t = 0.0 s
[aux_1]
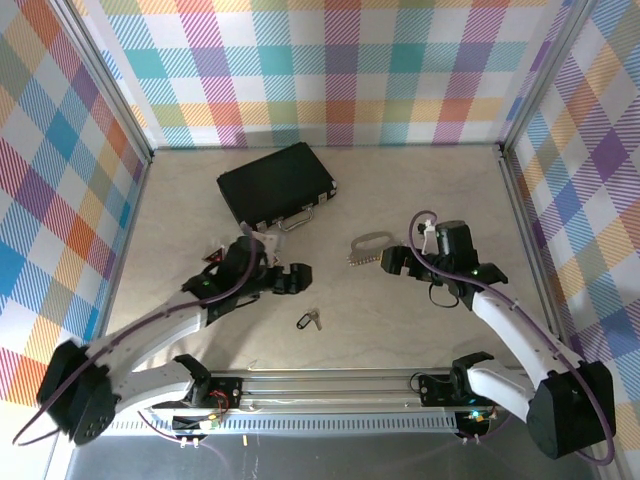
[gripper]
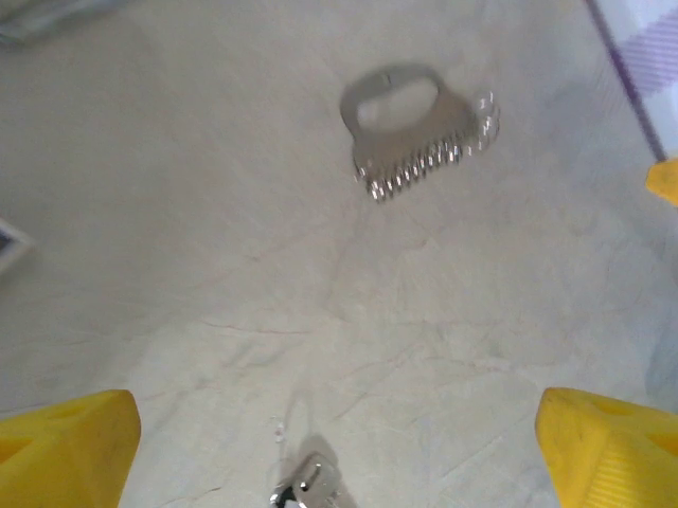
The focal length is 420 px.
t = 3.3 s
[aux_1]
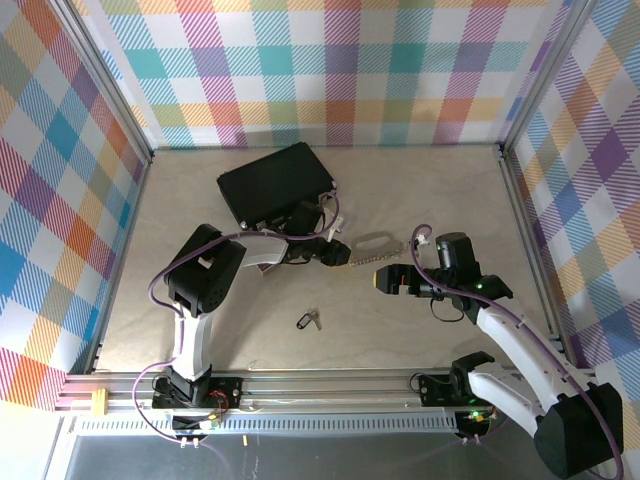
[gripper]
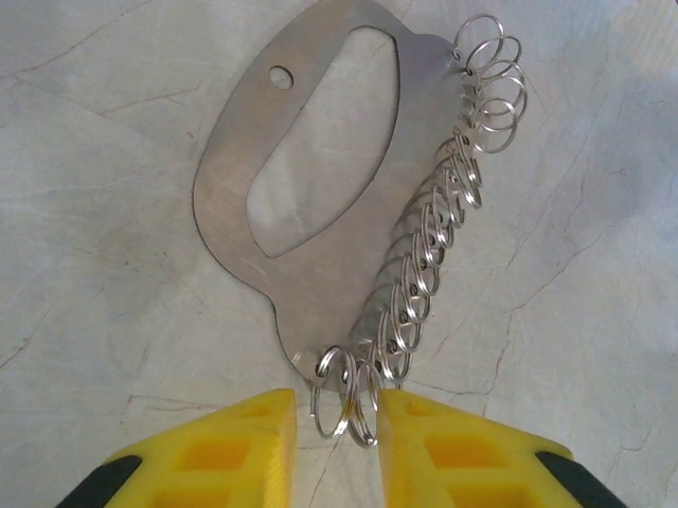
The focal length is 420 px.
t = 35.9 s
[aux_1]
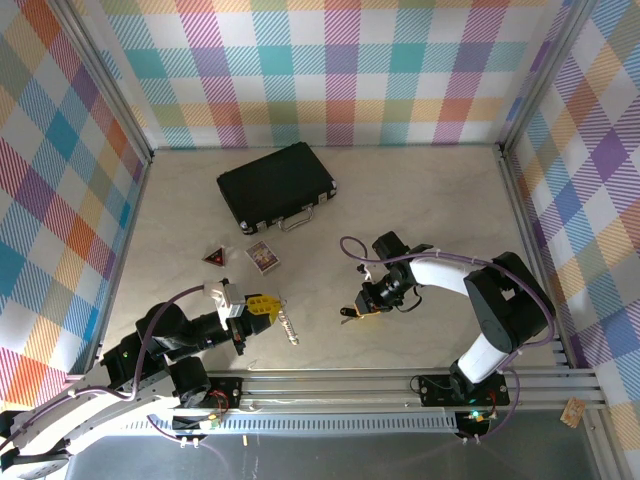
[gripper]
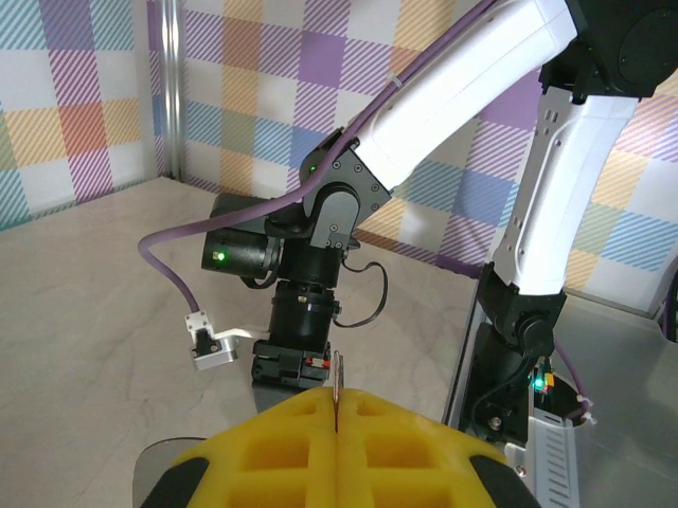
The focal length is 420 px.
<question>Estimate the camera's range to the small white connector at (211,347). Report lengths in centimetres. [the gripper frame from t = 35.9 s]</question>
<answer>Approximately 37.1 centimeters.</answer>
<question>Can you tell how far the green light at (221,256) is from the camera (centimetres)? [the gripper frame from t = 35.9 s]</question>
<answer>Approximately 35.4 centimeters.</answer>
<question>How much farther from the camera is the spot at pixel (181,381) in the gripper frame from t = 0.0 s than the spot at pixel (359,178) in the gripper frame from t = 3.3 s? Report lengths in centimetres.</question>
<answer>5.7 centimeters.</answer>
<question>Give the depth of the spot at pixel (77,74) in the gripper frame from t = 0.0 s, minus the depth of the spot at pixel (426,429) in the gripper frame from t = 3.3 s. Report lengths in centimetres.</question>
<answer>13.7 centimeters.</answer>
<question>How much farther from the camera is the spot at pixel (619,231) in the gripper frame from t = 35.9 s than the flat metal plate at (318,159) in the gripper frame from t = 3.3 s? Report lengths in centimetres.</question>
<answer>55.0 centimeters.</answer>
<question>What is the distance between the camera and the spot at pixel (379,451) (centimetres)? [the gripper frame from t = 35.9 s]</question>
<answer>Approximately 7.2 centimeters.</answer>
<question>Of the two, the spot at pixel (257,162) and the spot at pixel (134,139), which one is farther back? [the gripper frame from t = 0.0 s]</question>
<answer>The spot at pixel (257,162).</answer>
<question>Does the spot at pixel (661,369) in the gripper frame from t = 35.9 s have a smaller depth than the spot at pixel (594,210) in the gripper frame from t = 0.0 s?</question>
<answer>No.</answer>
